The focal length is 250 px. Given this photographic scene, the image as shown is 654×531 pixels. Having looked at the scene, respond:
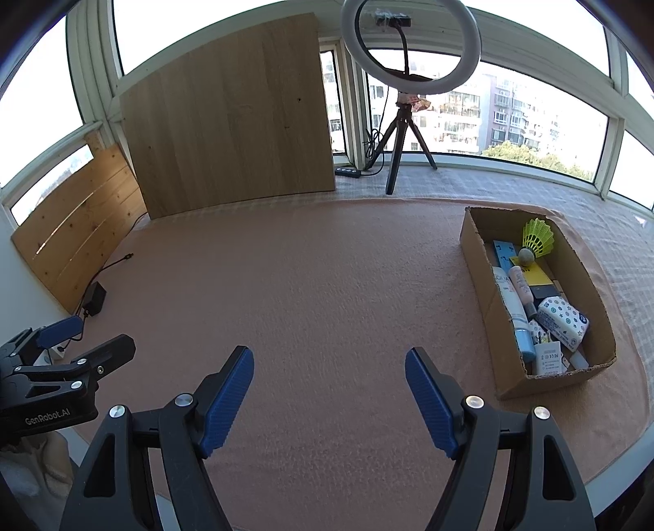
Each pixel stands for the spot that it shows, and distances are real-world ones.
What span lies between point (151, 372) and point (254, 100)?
525mm

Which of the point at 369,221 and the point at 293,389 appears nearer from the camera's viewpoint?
the point at 293,389

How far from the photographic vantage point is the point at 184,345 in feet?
0.987

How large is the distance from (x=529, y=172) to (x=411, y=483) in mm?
792

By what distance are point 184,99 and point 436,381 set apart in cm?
66.4

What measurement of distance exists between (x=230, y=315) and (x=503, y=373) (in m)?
0.339

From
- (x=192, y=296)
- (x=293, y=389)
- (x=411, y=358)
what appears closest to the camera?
(x=411, y=358)

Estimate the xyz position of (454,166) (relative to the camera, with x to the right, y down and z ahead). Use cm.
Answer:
(33.1, -30.7, 55.0)

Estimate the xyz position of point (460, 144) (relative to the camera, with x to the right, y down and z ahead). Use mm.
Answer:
(359, -377, 538)

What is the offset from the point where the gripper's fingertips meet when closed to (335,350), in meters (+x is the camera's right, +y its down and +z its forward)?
(0.007, 0.038, 0.145)

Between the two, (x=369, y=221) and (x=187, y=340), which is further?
(x=369, y=221)

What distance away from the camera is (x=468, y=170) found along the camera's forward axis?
21.34 inches

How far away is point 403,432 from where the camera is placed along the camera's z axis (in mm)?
203

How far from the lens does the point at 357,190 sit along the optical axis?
50.8cm

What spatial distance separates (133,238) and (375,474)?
0.764 metres

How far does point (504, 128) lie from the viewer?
468 mm

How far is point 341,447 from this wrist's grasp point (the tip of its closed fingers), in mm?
139

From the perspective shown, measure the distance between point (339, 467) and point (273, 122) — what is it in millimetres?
569

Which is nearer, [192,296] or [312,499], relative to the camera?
[312,499]

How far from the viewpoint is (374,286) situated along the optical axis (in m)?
0.326

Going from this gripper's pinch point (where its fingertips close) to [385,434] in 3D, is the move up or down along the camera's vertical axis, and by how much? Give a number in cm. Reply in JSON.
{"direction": "down", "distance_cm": 10.7}

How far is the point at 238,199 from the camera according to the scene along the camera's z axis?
1.802ft

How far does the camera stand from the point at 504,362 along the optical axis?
0.646 ft

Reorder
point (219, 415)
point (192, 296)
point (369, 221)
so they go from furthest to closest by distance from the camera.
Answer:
point (369, 221) > point (192, 296) > point (219, 415)

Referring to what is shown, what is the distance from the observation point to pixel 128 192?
0.571 m

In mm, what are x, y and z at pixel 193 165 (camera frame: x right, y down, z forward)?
(-327, -285, 499)

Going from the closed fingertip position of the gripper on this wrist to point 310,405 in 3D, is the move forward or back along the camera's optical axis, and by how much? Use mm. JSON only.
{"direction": "forward", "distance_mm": 106}
